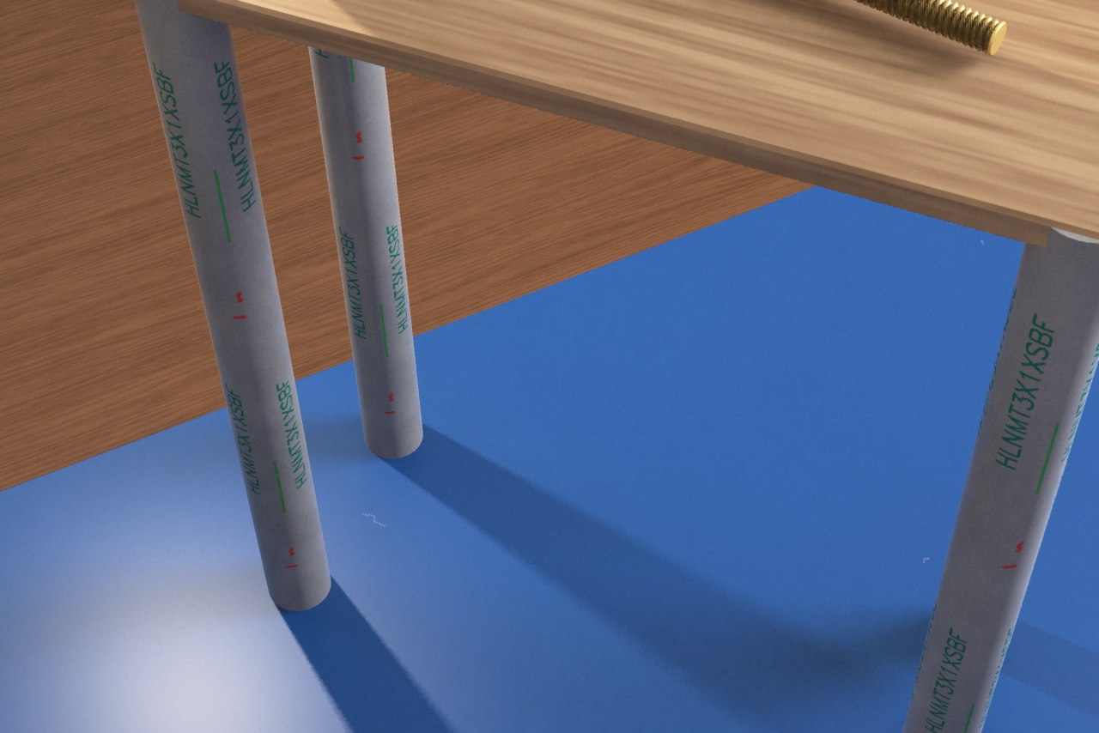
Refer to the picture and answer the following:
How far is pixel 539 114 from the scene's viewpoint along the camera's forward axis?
2.092m

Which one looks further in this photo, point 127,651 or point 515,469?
point 515,469

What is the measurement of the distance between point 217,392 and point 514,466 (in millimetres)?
1210

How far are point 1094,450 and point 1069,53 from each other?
28.3 centimetres

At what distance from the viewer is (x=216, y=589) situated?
62.1 cm

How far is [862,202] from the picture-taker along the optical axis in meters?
0.741

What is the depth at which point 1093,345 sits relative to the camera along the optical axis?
15.34 inches

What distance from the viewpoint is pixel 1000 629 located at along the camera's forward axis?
0.470 metres

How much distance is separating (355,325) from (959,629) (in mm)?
233

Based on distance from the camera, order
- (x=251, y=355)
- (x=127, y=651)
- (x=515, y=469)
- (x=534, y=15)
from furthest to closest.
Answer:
(x=515, y=469) > (x=127, y=651) > (x=251, y=355) > (x=534, y=15)

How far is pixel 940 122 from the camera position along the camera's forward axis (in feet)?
1.272

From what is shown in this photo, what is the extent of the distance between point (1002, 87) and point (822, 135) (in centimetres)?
4.3

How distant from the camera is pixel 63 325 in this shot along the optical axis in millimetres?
1885

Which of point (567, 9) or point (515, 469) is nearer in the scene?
point (567, 9)

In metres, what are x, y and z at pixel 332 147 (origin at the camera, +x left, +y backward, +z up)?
(0.065, -0.549, 0.066)

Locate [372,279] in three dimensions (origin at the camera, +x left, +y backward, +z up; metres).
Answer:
(0.057, -0.588, 0.028)

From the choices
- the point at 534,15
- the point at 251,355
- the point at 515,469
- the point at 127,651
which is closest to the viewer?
the point at 534,15

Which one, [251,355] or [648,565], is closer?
[251,355]

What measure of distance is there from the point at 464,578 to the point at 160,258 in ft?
4.567

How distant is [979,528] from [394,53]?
0.178 metres

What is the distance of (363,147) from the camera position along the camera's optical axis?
1.794 ft

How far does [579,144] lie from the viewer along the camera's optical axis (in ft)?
6.749

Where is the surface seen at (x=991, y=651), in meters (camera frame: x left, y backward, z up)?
(-0.115, -0.477, -0.074)
